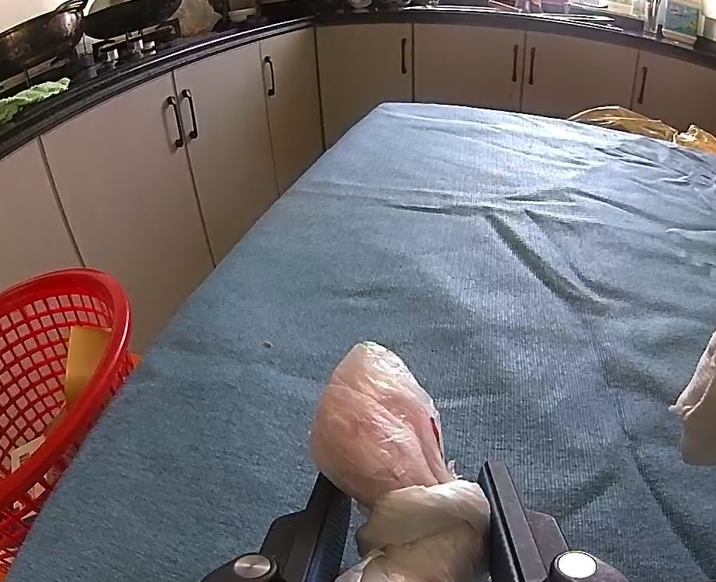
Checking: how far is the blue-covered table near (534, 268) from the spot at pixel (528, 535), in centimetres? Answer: 20.1
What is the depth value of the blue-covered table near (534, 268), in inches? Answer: 10.2
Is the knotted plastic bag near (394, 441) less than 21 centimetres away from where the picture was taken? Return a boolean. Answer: True
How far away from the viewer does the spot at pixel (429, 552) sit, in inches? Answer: 3.2
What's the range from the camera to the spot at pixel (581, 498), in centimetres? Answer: 14.3
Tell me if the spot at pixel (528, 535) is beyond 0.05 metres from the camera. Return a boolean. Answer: True
